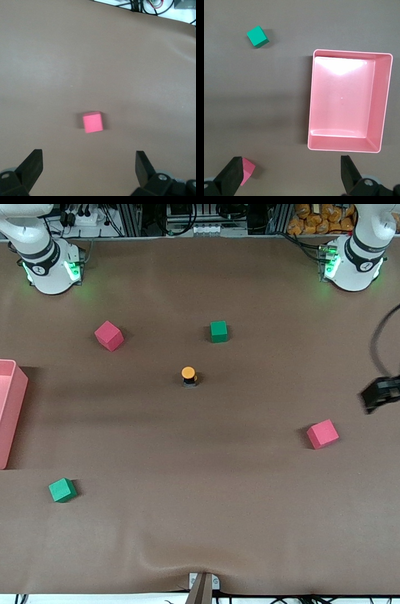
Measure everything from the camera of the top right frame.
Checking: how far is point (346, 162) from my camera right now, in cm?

13.2 cm

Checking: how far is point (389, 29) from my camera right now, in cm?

57.4 cm

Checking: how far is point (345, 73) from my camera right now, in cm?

60.2 cm

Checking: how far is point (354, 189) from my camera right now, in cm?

10.0 cm

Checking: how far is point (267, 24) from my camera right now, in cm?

57.8 cm

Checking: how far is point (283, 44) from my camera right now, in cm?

58.9 cm

